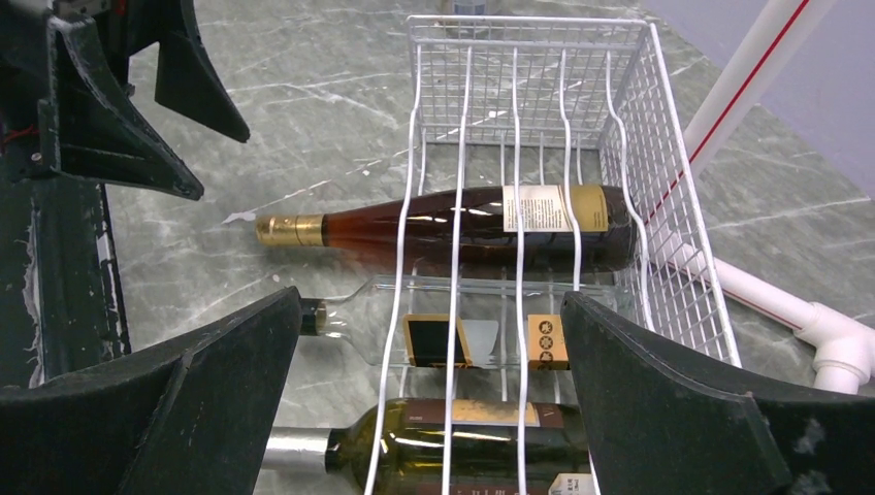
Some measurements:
If we cropped this photo down to only its right half, would the gold cap @ (281, 229) still be in it? No
If the camera pans right, does the gold cap @ (281, 229) leave the frame later or earlier than whatever is at the centre right now? Earlier
